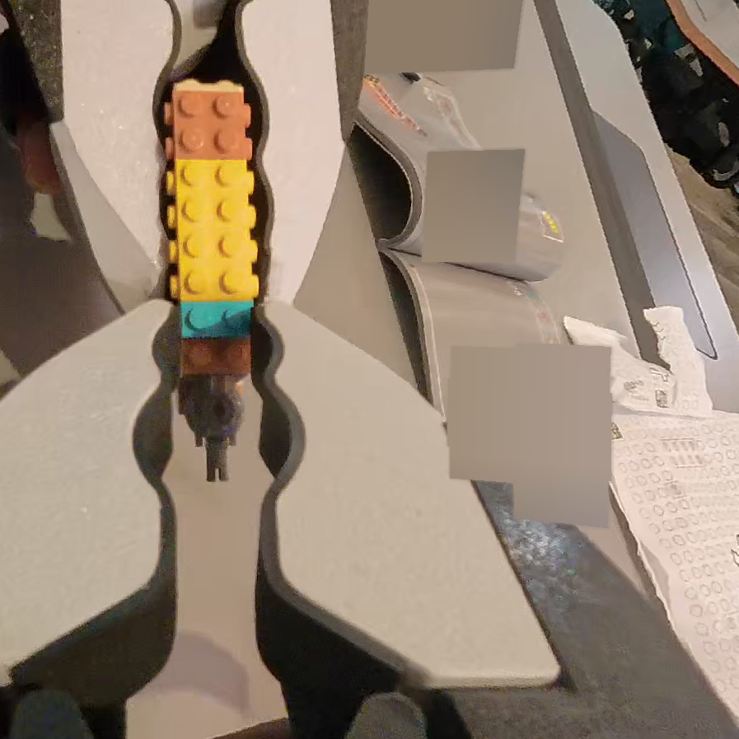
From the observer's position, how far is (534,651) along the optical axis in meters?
0.072

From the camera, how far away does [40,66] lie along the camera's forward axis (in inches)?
5.27

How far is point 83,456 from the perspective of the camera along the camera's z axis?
82 mm

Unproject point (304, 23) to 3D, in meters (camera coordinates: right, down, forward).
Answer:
(-0.018, -0.089, 0.168)

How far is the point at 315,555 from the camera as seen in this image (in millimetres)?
76

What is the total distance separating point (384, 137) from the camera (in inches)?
14.47

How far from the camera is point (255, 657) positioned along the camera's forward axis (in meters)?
0.217

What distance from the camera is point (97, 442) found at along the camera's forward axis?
84mm

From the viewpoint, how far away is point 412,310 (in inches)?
14.19

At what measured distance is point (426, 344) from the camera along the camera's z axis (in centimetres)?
33.4
